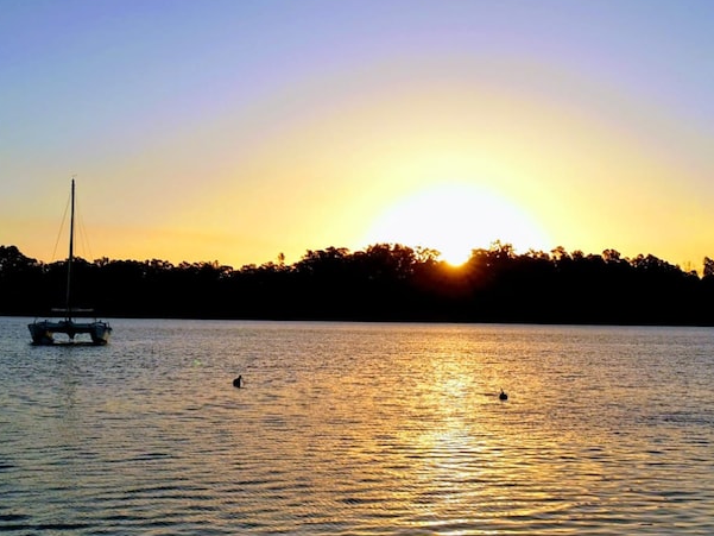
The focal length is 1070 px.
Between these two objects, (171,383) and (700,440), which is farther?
(171,383)

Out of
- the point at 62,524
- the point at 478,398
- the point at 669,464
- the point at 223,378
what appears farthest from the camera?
the point at 223,378

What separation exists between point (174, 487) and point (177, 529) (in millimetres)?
5169

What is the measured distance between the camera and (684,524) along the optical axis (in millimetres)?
22142

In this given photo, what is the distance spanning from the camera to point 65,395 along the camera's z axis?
55.1m

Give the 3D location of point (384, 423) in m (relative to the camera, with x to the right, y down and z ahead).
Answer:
(1.14, 6.54, 44.86)

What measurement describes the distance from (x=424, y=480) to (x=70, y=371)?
54.6 m

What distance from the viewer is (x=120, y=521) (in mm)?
21220

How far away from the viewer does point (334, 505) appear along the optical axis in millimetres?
23797

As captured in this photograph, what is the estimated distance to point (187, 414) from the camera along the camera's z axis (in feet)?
149

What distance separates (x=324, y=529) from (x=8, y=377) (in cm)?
5358

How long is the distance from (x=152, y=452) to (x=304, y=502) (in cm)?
969

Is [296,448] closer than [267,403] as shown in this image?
Yes

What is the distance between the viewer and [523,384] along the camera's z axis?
245ft

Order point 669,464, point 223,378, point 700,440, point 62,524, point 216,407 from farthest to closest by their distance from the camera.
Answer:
point 223,378 → point 216,407 → point 700,440 → point 669,464 → point 62,524

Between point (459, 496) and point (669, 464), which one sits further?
point (669, 464)

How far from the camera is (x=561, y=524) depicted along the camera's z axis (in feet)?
71.5

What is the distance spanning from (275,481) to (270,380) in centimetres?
4420

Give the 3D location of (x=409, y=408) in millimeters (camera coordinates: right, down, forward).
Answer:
(2600, 7015, 53486)

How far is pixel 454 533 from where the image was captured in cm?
2083

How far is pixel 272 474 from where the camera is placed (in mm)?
28397

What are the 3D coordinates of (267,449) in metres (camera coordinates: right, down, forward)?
(-2.85, 5.82, 34.06)

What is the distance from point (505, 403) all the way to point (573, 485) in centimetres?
2997
